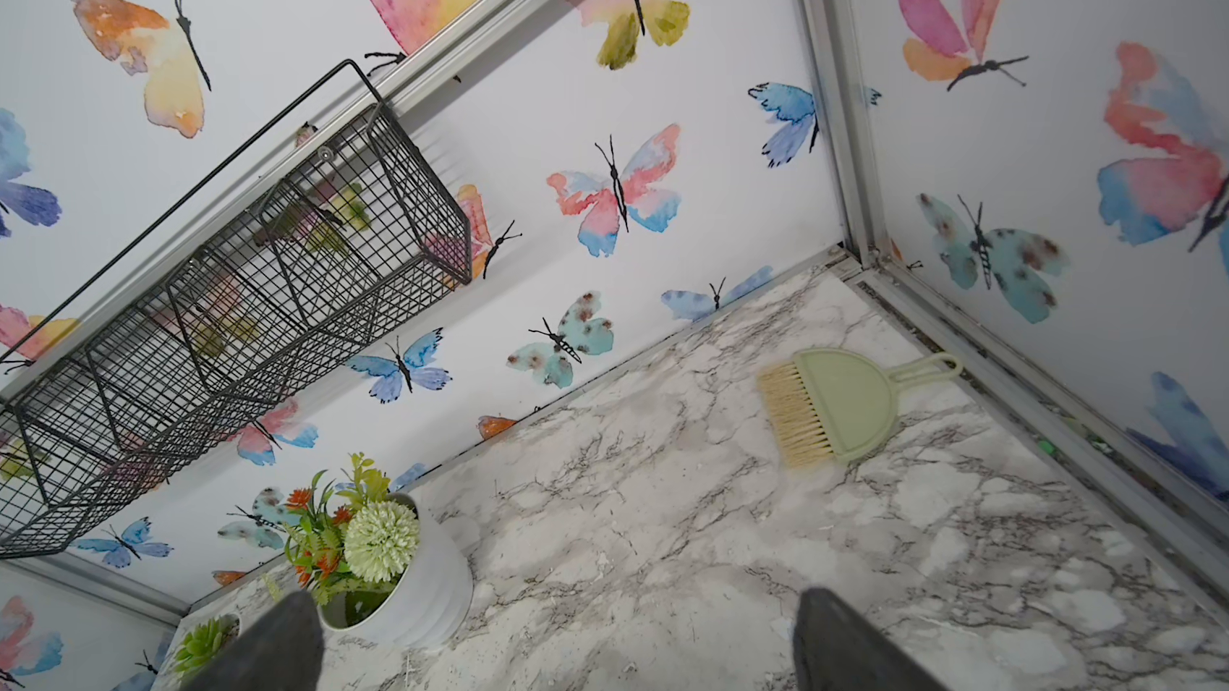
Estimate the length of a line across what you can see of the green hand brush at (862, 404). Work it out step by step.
Real span: about 9.4 cm
Edges: (858, 354), (867, 453)
Span in the image = sqrt((867 - 858)^2 + (453 - 354)^2) = 99 px
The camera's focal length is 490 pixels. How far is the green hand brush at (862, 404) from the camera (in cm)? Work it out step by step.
Depth = focal length * real span / span in the image = 490 * 9.4 / 99 = 46.5 cm
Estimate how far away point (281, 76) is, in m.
0.423
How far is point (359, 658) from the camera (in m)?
0.561
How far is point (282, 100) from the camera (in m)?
0.432
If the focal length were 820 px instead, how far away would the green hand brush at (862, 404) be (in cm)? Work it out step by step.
Depth = focal length * real span / span in the image = 820 * 9.4 / 99 = 77.9 cm
